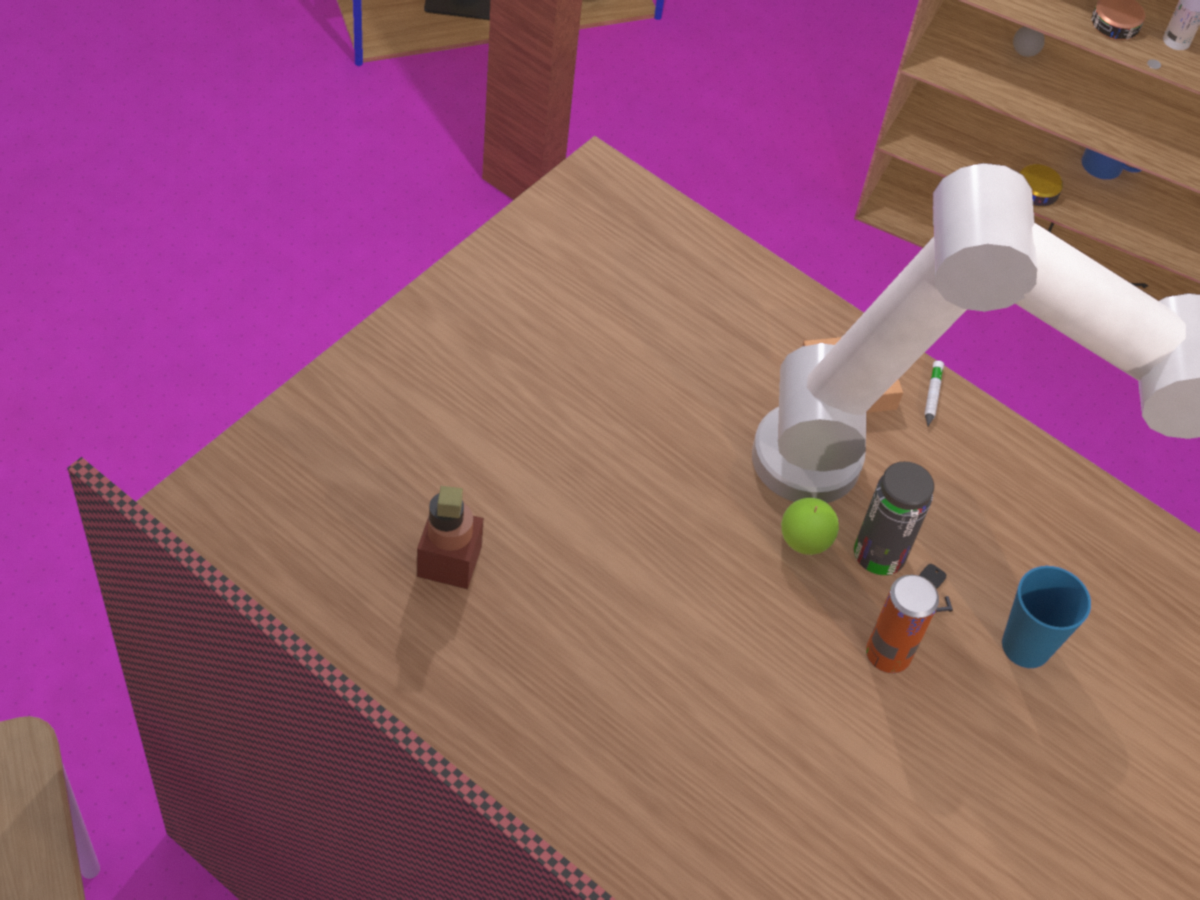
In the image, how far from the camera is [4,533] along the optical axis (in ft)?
9.794

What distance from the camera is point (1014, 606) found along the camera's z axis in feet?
6.452

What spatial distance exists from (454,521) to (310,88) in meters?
1.950

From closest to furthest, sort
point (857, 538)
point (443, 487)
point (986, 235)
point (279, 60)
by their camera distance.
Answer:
point (986, 235)
point (443, 487)
point (857, 538)
point (279, 60)

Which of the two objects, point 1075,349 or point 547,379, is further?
point 1075,349

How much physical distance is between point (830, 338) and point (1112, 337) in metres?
0.484

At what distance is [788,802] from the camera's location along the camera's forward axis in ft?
6.234

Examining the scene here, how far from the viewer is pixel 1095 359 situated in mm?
3420

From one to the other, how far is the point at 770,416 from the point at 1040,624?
42.1 centimetres

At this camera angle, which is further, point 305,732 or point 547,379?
point 547,379

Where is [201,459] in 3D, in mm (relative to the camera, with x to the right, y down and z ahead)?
(-467, 11, 2087)

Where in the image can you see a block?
[449,501]

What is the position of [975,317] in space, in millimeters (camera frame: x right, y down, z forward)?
(728, -257, 3455)

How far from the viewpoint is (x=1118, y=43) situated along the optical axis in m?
3.047

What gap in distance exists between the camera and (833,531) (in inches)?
80.72

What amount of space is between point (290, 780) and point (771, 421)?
2.335 ft

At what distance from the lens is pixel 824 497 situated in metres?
2.112

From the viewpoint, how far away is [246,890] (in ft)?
8.488

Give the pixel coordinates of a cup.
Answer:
(1051,607)
